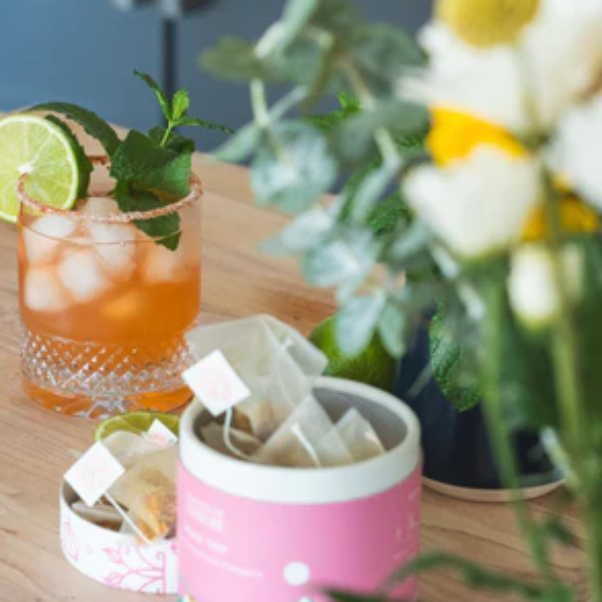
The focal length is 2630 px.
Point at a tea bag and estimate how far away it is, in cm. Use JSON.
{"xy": [264, 368], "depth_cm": 95.3}
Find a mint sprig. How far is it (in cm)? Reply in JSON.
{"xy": [144, 159], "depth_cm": 109.1}
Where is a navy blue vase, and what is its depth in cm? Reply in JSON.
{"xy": [463, 436], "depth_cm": 103.0}
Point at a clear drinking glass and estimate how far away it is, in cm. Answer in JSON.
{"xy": [105, 305], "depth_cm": 109.9}
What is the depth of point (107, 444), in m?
1.008
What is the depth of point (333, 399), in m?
0.944
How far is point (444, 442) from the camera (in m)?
1.035
